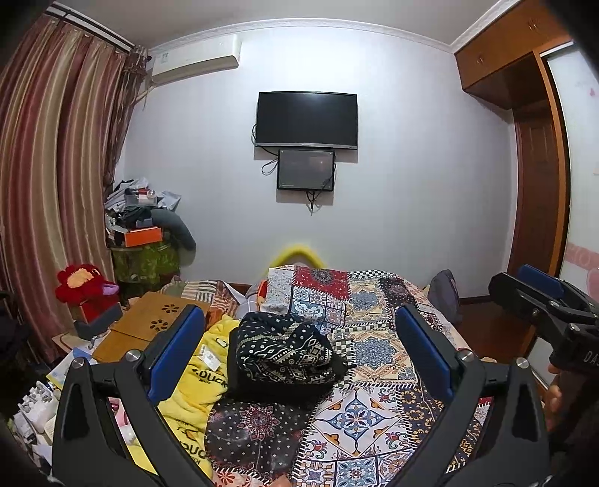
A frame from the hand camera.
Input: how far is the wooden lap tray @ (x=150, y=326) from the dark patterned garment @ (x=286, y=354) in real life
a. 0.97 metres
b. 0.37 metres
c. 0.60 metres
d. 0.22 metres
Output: c
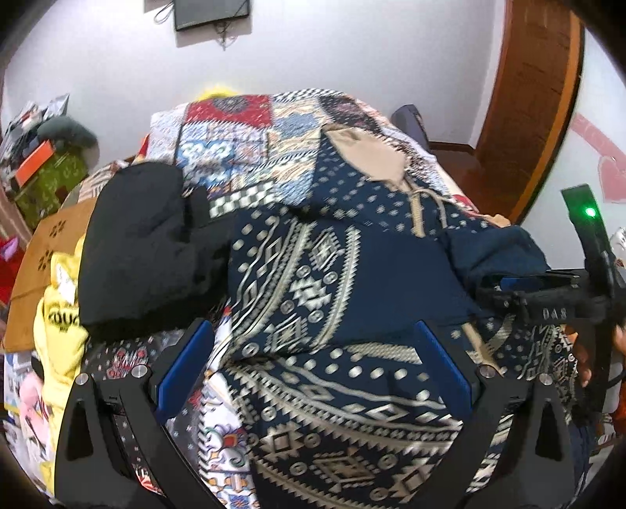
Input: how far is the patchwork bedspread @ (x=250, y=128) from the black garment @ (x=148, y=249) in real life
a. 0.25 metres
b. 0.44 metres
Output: b
